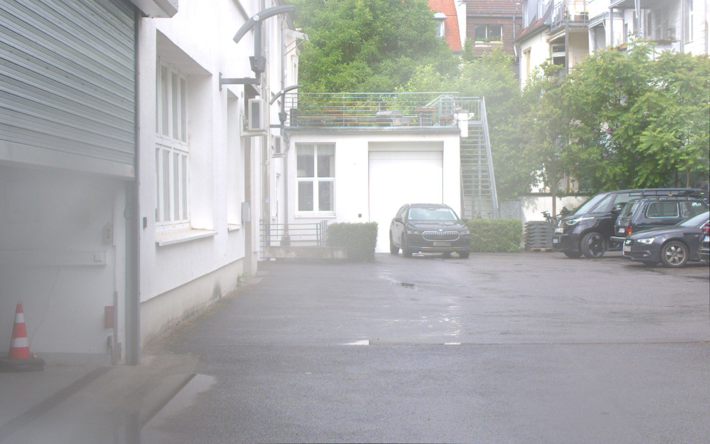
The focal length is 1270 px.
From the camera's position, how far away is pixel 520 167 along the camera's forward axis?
51.4 meters

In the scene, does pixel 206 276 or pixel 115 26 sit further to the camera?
pixel 206 276

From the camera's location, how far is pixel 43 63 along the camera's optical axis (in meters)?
7.97

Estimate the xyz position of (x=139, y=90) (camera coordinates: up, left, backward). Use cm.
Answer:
(113, 190, -1132)

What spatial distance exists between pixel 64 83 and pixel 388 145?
1307 inches

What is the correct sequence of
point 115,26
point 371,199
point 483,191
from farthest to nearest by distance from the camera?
1. point 483,191
2. point 371,199
3. point 115,26

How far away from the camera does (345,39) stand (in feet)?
231

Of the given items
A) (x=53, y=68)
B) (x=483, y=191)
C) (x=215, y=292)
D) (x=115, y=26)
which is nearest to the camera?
(x=53, y=68)

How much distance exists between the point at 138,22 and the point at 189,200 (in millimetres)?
5539

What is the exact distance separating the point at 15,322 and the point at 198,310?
3.95 m

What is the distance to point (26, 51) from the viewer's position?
7.58 m

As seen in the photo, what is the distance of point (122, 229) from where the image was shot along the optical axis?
450 inches

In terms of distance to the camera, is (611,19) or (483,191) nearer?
(483,191)

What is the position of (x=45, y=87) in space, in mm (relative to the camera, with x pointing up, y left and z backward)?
(823, 1956, -8060)

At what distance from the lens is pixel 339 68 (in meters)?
68.2

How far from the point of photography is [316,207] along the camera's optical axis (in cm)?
4137

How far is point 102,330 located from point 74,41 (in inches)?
131

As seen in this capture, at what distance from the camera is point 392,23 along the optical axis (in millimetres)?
71257

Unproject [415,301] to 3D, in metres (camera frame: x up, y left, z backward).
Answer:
(-1.24, -0.93, -18.79)

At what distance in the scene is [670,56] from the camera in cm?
4860

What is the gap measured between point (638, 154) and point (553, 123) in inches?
142

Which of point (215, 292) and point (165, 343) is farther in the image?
point (215, 292)

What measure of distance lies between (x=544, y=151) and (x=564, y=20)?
23.9m
